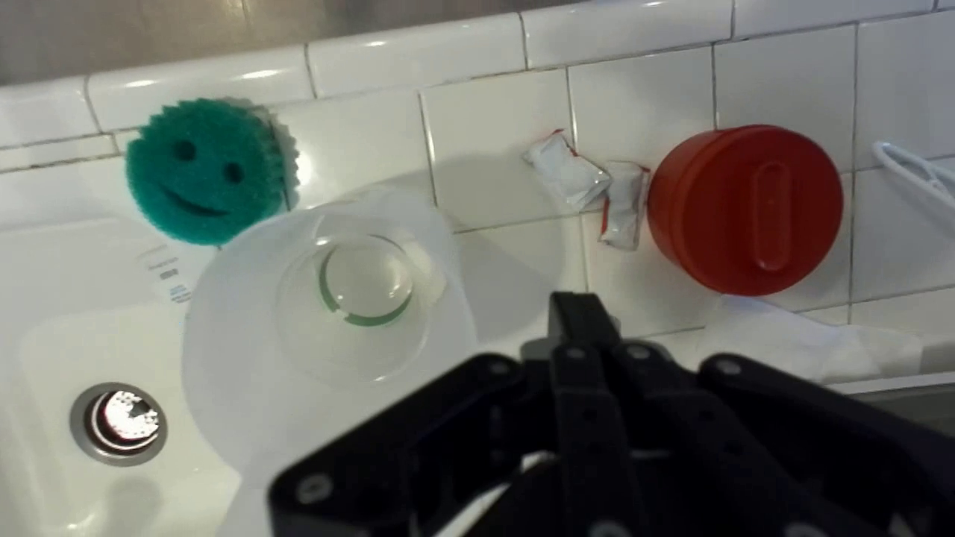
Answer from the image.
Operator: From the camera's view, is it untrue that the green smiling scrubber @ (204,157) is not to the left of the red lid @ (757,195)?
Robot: yes
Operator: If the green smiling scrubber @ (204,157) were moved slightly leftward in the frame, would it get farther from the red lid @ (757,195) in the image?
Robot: yes
